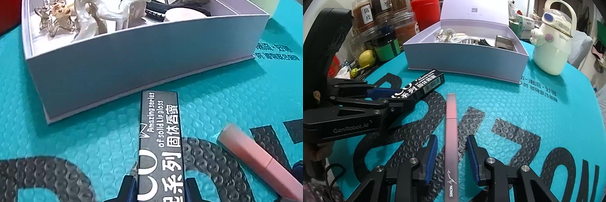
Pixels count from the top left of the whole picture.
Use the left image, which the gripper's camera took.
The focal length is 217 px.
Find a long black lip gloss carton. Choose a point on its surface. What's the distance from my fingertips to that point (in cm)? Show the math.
Where the fingertips would meet: at (156, 183), depth ≈ 13.1 cm
Long black lip gloss carton: at (161, 150), depth ≈ 11.9 cm
Forward = object depth - fingertip depth = 11.9 - 13.1 = -1.2 cm
Right of the fingertips ≈ 0.3 cm
Down from the fingertips ≈ -2.2 cm
Total distance = sqrt(forward^2 + right^2 + down^2) = sqrt((-1.2)^2 + 0.3^2 + (-2.2)^2) = 2.5 cm
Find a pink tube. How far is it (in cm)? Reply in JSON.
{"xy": [261, 167], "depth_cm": 13.1}
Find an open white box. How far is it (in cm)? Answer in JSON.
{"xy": [144, 72], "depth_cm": 15.9}
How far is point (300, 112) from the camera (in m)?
0.181
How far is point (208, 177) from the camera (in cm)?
13.4
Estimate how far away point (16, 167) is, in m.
0.123
